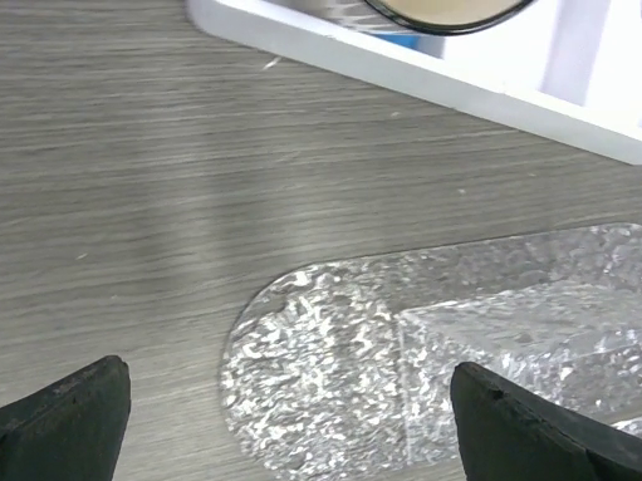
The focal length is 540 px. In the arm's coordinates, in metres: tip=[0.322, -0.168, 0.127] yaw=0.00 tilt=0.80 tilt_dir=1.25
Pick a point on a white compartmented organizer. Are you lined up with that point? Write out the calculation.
White compartmented organizer: at (602, 81)
Going straight down, the gripper lands at: (218, 314)
Gap right in the image ~ 0.210 m
Gap up in the image ~ 0.121 m
Image right, in the arm's axes = (cos(yaw), sin(yaw)) = (cos(0.00), sin(0.00)) = (1.000, 0.000)
Image up, in the arm's axes = (-sin(yaw), cos(yaw)) = (0.000, 1.000)
Move = gap right * image right + gap up * image up = 0.210 * (1.000, 0.000) + 0.121 * (0.000, 1.000) = (0.210, 0.121) m
Target = tip + move = (0.322, -0.168) + (0.210, 0.121) = (0.532, -0.047) m
Distance to move = sqrt(0.210**2 + 0.121**2) = 0.242 m
Lined up (within 0.02 m)? 0.242 >= 0.02, so no
